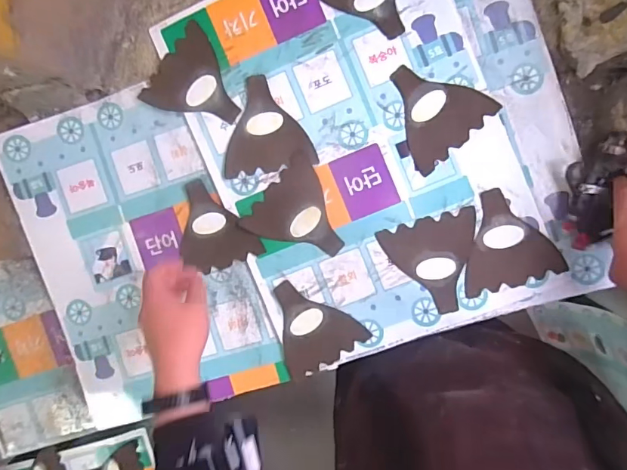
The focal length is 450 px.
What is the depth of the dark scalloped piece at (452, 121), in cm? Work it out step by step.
Edges: (414, 168), (491, 97)
Real size ~ 13.3 cm
Size in pixels = sqrt((491 - 414)**2 + (168 - 97)**2) = 105 px
Distance from the camera = focal length * real size / size in pixels = 450 * 13.3 / 105 = 57.0 cm
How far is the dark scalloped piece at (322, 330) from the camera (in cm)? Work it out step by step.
Edges: (282, 335), (372, 335)
Real size ~ 12.1 cm
Size in pixels = 372 - 282 = 90 px
Distance from the camera = focal length * real size / size in pixels = 450 * 12.1 / 90 = 60.5 cm
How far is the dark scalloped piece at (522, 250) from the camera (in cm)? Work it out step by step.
Edges: (495, 188), (495, 292)
Real size ~ 13.2 cm
Size in pixels = 292 - 188 = 104 px
Distance from the camera = focal length * real size / size in pixels = 450 * 13.2 / 104 = 57.1 cm
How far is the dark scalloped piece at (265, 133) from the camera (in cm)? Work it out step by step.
Edges: (262, 74), (263, 173)
Real size ~ 13.0 cm
Size in pixels = sqrt((263 - 262)**2 + (173 - 74)**2) = 99 px
Distance from the camera = focal length * real size / size in pixels = 450 * 13.0 / 99 = 59.1 cm
